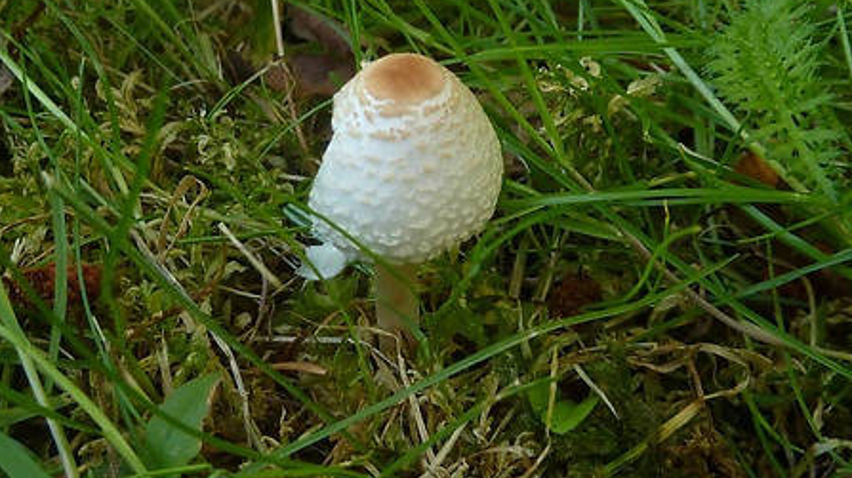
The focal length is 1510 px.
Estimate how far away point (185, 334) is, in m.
0.269
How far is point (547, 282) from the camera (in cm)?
28.5
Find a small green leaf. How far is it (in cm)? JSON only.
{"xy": [176, 423], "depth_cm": 22.4}
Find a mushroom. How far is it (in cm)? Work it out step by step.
Location: (401, 179)
Edge pixels: (382, 347), (427, 58)
Apparent size = √((427 − 382)² + (347 − 58)²) = 292 px
Real size ≈ 4.7 cm
Distance from the camera = focal length × real size / apparent size = 1510 × 4.7 / 292 = 24.3 cm
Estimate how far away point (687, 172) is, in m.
0.292
